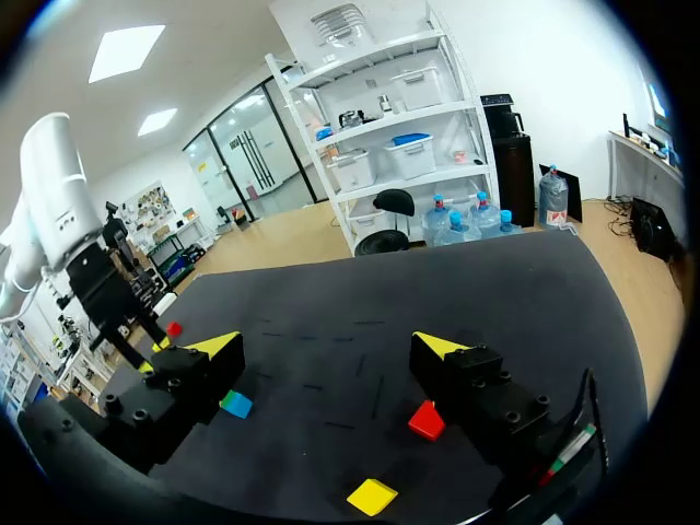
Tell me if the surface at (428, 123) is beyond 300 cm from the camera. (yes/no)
no
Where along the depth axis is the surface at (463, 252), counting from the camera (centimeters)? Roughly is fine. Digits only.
38
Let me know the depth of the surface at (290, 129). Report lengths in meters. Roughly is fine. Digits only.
3.12
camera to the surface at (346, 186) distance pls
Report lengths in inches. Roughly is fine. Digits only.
61
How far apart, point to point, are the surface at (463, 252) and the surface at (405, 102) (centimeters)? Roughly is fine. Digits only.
116
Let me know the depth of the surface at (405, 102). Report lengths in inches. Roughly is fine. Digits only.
43
